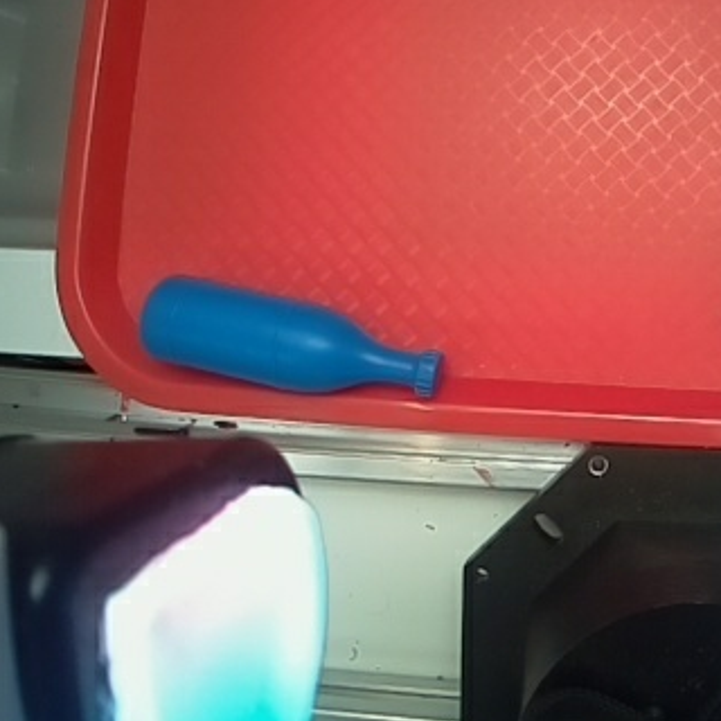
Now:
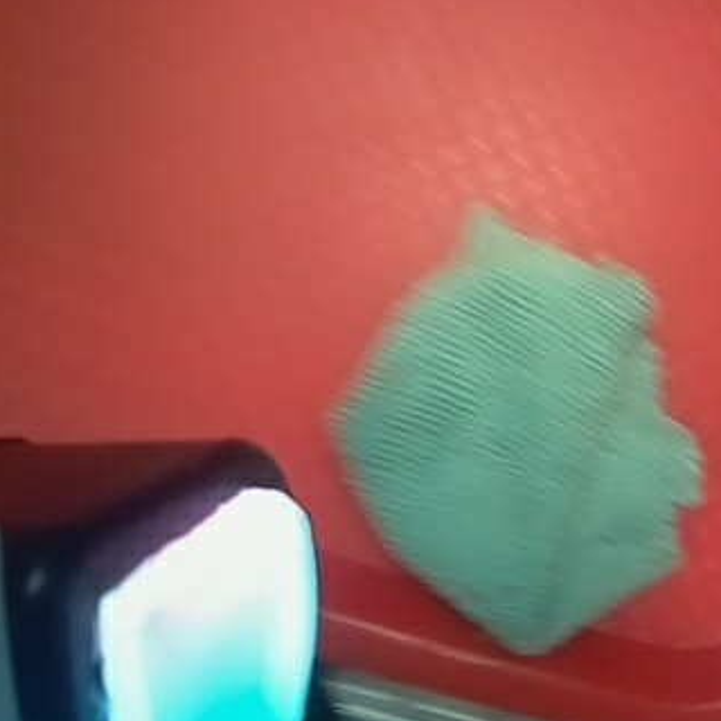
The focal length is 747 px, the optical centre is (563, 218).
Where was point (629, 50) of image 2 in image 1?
out of view
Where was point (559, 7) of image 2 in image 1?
out of view
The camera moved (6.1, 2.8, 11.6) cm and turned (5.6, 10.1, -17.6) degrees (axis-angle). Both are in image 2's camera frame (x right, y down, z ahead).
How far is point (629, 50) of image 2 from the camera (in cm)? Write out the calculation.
Match in image 1: out of view, so can't triangulate
Estimated depth ≈ 24.8 cm
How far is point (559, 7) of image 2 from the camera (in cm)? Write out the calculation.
Match in image 1: out of view, so can't triangulate
Estimated depth ≈ 24.6 cm
